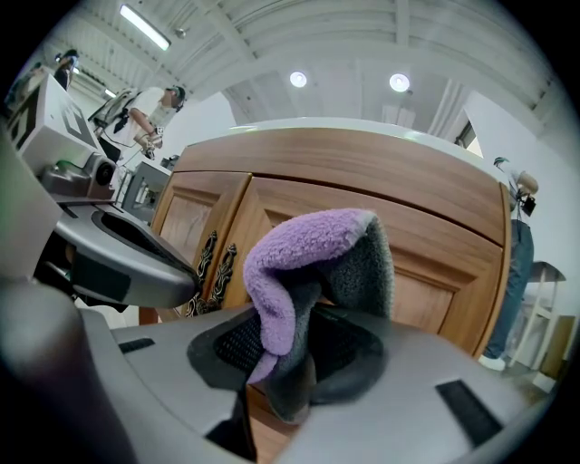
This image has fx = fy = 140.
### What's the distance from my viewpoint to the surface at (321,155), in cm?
11.9 cm

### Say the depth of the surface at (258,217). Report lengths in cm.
13.0 cm

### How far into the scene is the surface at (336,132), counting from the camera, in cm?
11.9 cm

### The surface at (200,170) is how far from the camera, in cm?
19.7 cm

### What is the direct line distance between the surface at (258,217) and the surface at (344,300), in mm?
104 mm

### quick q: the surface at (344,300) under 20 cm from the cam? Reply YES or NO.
YES

